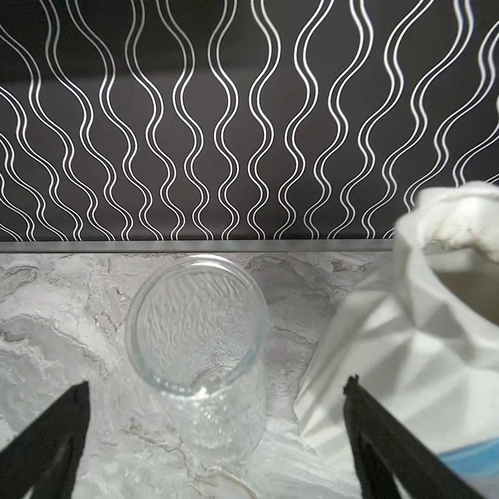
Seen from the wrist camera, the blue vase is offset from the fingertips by 0.186 m to the right.
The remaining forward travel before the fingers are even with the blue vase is 0.054 m.
